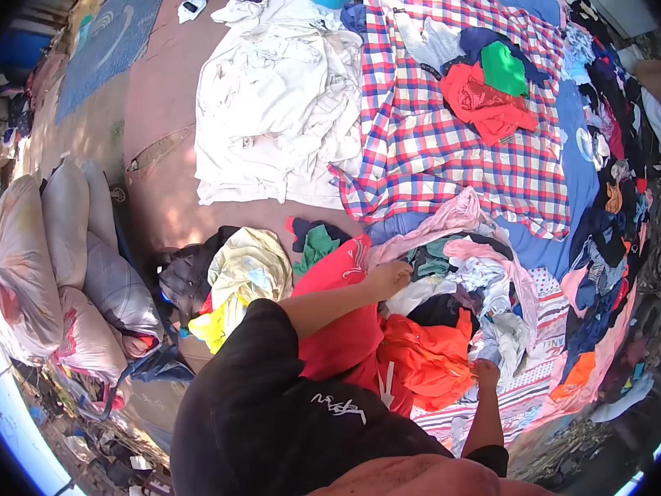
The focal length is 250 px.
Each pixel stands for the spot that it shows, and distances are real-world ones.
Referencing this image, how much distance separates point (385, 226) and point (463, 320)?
1.841 feet

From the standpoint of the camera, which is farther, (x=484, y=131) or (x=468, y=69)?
(x=484, y=131)

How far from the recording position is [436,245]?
1025 mm

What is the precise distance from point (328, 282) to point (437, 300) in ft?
1.978

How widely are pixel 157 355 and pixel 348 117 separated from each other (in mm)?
1638

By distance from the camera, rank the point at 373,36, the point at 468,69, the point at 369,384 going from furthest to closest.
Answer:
the point at 373,36 > the point at 468,69 > the point at 369,384

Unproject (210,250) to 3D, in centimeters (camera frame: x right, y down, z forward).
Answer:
(-59.6, 1.6, 116.0)

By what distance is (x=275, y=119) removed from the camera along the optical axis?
0.918 m

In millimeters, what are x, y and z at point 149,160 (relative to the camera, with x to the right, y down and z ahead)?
(-1113, -516, 1189)

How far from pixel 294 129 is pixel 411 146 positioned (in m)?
0.509

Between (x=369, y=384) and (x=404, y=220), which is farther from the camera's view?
(x=404, y=220)

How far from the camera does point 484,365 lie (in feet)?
1.897

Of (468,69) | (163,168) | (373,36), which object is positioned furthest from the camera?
(163,168)

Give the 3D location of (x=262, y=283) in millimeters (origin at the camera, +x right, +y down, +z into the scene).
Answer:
(-304, 162, 1108)

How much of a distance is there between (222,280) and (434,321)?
95.9 cm

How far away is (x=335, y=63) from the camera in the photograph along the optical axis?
834mm

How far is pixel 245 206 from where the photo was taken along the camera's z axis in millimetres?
1193

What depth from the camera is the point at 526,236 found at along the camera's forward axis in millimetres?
1024

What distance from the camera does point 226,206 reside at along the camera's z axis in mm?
1209

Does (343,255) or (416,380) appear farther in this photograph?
(416,380)

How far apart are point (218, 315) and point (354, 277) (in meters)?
0.793

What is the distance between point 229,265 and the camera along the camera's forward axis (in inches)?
43.56

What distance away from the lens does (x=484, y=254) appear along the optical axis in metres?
0.961
